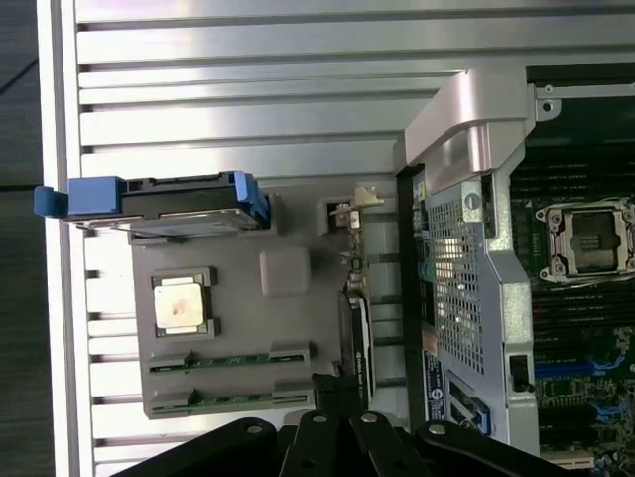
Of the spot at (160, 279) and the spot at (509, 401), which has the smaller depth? The spot at (509, 401)
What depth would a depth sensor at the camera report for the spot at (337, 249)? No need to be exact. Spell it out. Three hundred sixty-seven millimetres
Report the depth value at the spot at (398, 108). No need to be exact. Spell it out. Three hundred eighty-five millimetres
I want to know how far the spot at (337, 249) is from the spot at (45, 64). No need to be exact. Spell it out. Three hundred thirty-five millimetres
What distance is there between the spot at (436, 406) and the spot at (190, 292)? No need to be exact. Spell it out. Two hundred forty-eight millimetres
